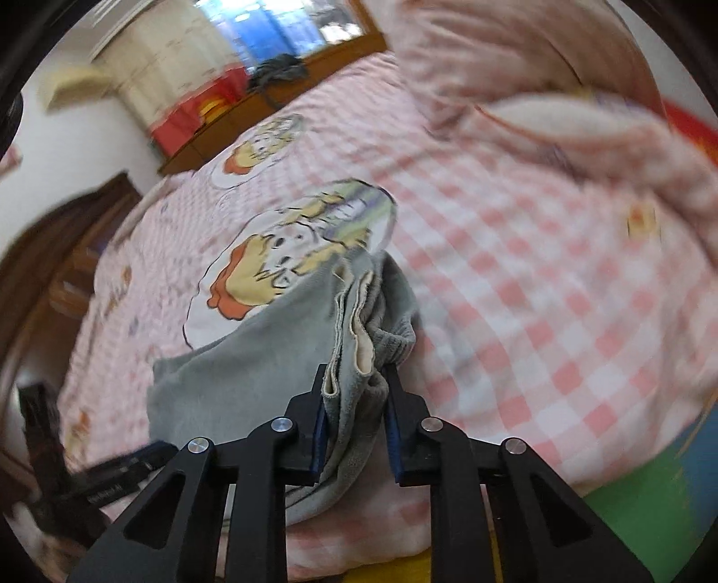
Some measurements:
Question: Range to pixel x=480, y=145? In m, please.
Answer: The camera is 0.271m from pixel x=480, y=145.

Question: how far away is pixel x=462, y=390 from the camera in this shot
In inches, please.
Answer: It's roughly 5.6in from the lens.

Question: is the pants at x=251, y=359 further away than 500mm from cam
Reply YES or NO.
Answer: NO

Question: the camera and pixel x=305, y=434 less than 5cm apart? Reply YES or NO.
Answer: NO

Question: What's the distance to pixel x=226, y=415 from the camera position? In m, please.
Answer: I'd say 0.192m.

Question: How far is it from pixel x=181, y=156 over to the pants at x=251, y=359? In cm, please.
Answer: My estimate is 243.1cm.

